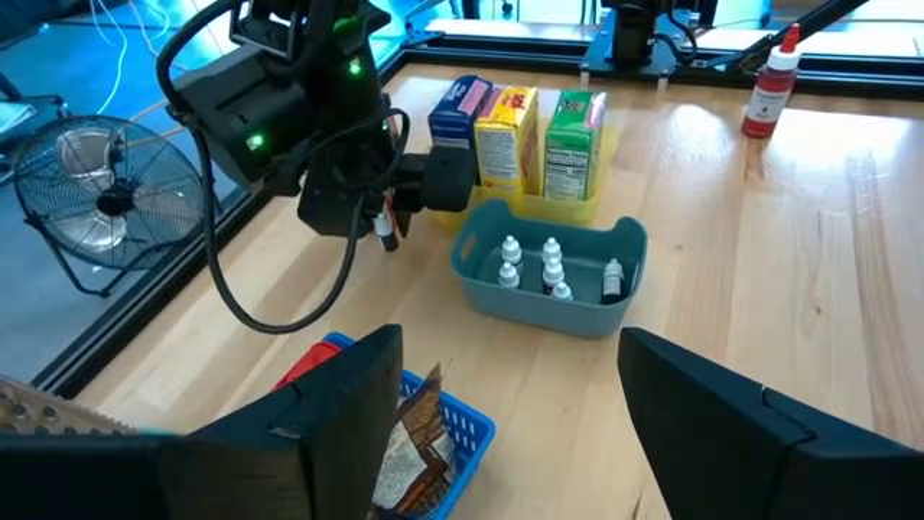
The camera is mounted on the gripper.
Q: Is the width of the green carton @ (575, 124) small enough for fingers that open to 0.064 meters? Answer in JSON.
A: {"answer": true}
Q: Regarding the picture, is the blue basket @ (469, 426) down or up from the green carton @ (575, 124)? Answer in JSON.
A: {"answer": "down"}
